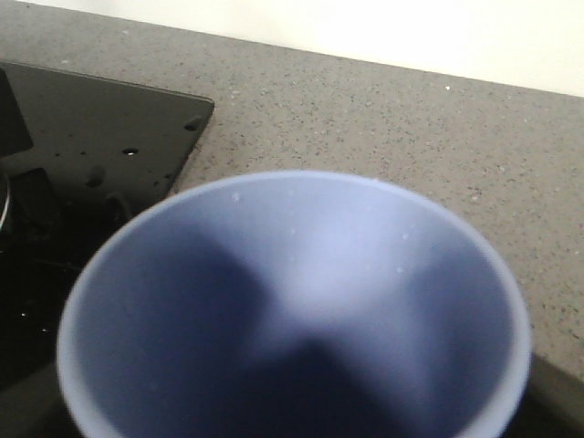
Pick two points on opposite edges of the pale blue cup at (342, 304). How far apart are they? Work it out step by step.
Actual size ≈ 7.6 cm
Endpoints: (67, 304), (523, 304)
Apparent size = 523 - 67 = 456 px
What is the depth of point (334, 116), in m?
0.33
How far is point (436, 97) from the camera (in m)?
0.36
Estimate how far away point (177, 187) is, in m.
0.26
